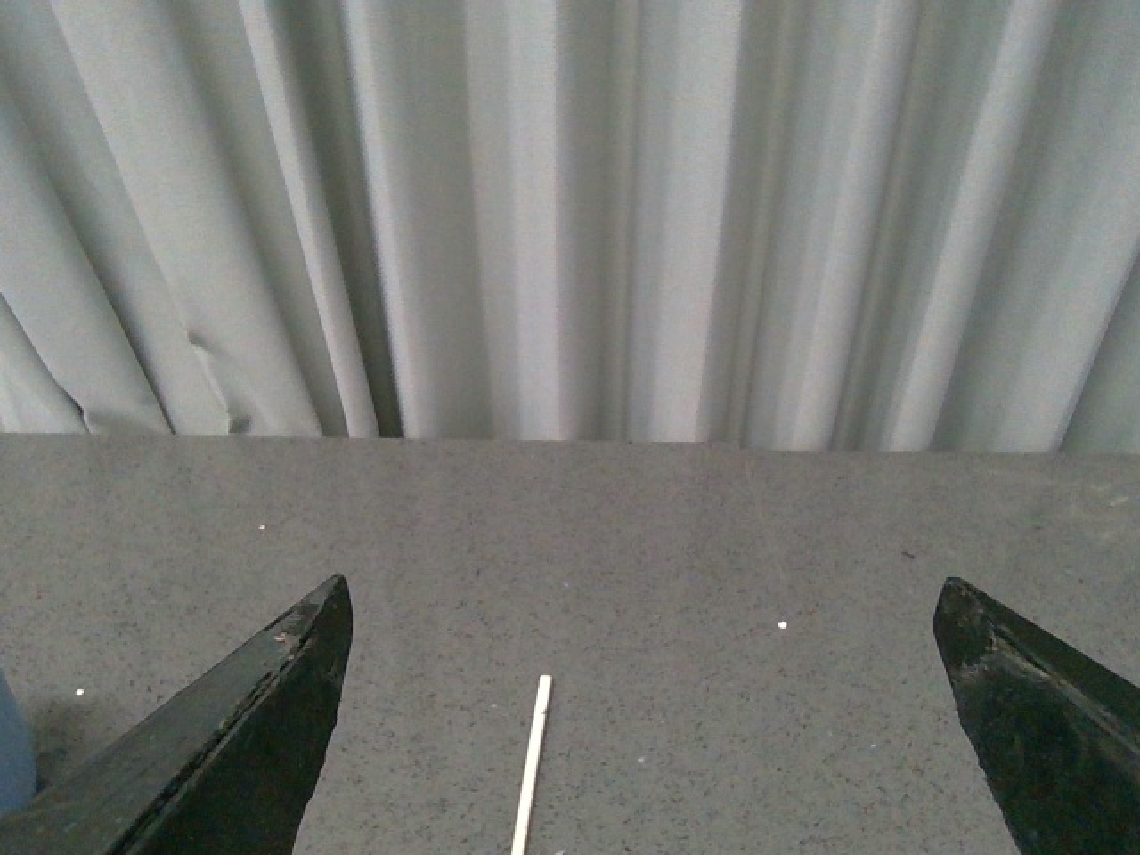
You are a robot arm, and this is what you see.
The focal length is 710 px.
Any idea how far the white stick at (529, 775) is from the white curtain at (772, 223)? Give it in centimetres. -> About 48.5 cm
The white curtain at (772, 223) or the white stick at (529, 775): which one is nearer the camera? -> The white stick
